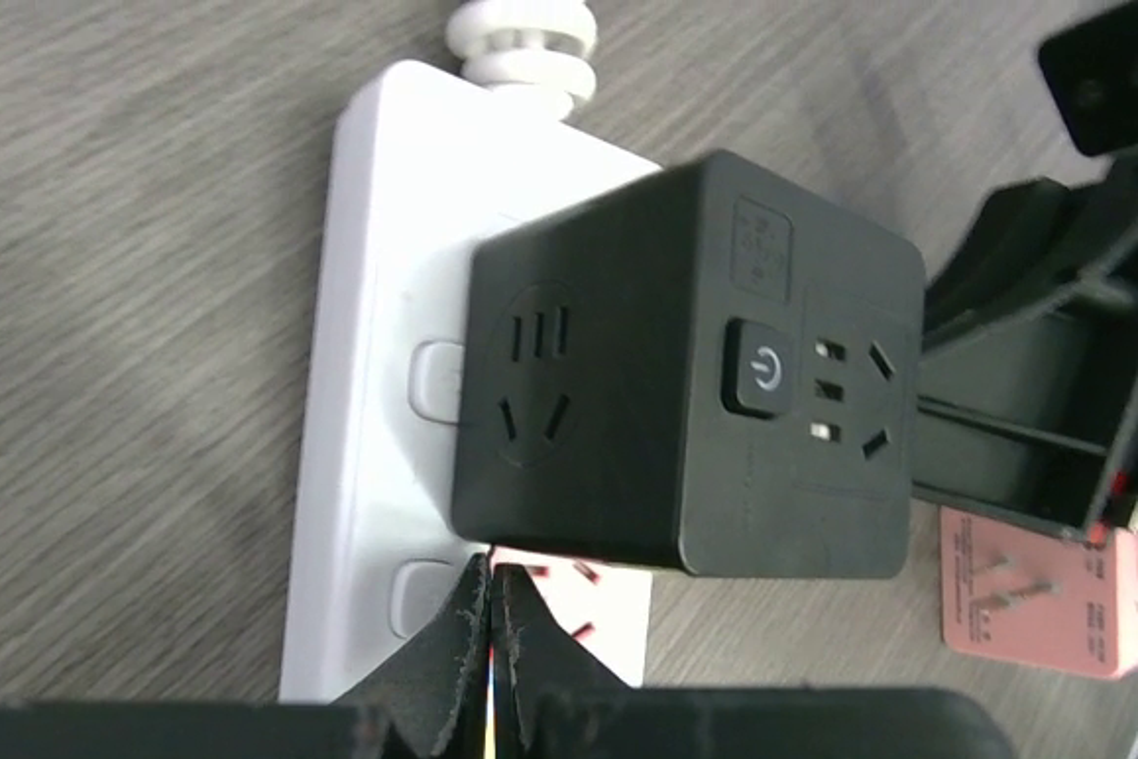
Prompt: The matte black cube adapter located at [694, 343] wider than 2 centimetres? Return JSON.
Response: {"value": true}

Prompt: right or left: where does the white power strip have to go to get to the matte black cube adapter? Return JSON.
Response: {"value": "right"}

Prompt: Given the white power strip, is the matte black cube adapter down or up from it in the picture? Return JSON.
Response: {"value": "down"}

